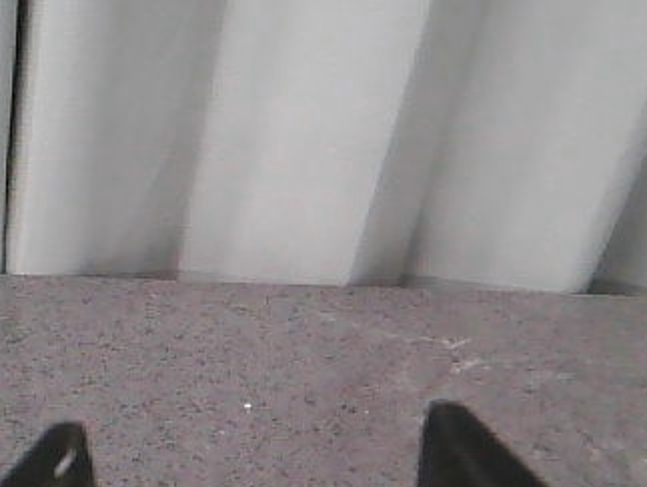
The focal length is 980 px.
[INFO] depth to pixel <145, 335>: 616 millimeters
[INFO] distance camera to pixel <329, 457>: 562 millimeters
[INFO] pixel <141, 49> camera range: 577 millimeters
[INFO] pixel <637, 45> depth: 624 millimeters
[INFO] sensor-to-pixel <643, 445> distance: 614 millimeters
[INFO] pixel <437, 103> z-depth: 635 millimeters
